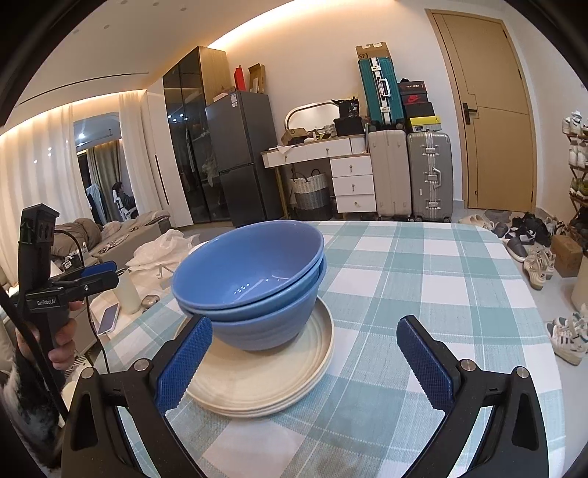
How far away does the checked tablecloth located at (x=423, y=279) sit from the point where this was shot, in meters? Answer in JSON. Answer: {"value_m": 0.37}
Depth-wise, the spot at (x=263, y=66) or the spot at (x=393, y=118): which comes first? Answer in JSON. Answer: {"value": "spot at (x=393, y=118)"}
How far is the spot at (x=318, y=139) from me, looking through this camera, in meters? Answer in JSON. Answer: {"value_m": 2.04}
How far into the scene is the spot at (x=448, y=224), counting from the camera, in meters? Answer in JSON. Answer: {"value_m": 0.56}
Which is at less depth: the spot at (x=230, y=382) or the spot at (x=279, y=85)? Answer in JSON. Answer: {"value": "spot at (x=230, y=382)"}
